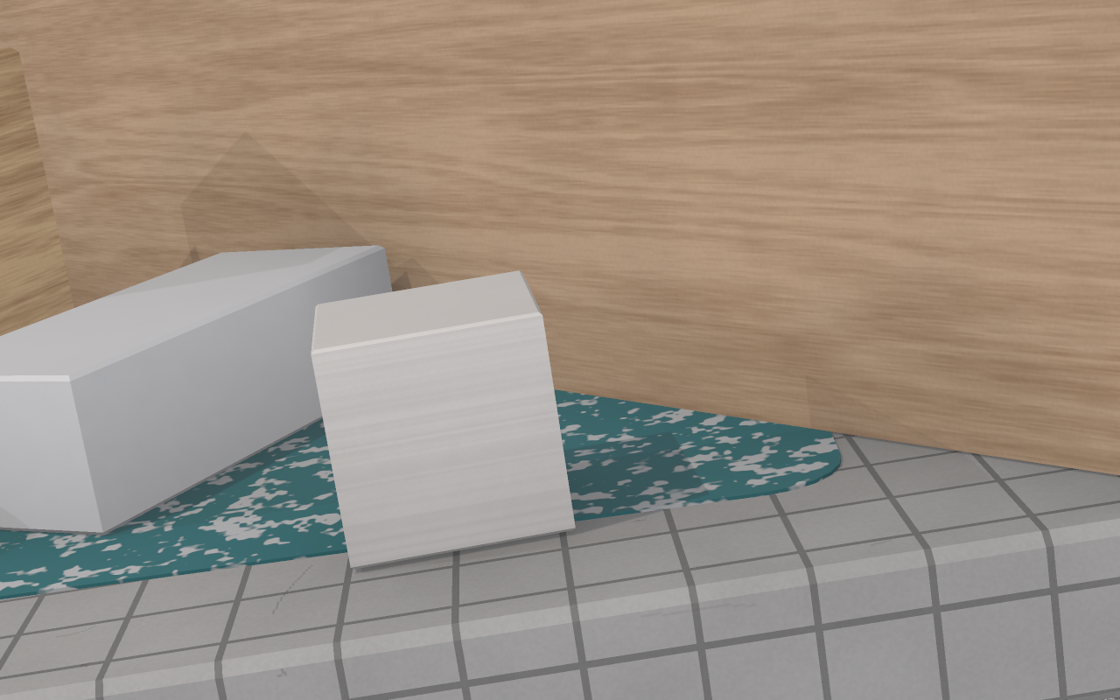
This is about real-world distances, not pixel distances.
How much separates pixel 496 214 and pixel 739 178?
7.4cm

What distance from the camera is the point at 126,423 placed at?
1.175 ft

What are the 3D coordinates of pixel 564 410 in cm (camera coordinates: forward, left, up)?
(39.0, -0.1, -1.3)

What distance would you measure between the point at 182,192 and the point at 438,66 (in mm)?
124

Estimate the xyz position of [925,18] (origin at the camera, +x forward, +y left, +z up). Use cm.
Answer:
(30.8, -6.0, 5.4)

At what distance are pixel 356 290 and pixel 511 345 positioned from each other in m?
0.12

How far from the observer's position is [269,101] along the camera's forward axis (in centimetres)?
46.1

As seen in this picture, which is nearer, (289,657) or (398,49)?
(289,657)

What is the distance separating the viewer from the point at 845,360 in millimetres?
342

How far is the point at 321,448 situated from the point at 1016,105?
0.535 ft

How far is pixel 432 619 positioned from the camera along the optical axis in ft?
0.95

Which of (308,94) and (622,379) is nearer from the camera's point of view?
(622,379)

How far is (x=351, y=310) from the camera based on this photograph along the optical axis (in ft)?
1.09

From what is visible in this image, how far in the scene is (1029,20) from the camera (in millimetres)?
293

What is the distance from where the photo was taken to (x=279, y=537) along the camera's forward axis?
33.7 cm

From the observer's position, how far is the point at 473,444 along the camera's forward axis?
311 millimetres

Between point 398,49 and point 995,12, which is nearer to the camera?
point 995,12
